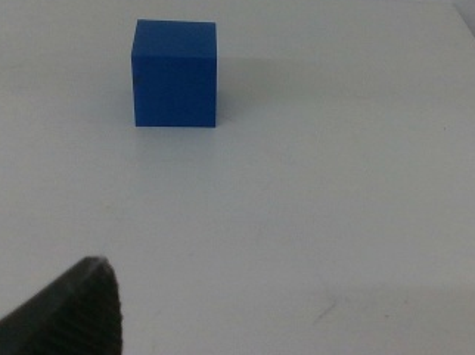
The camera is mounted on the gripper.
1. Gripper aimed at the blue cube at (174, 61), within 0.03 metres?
no
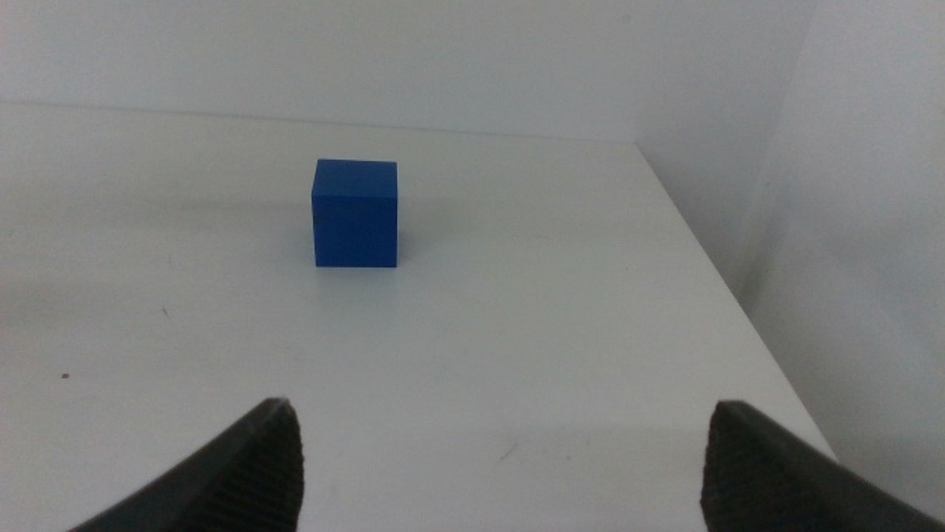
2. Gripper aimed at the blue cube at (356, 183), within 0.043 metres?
no
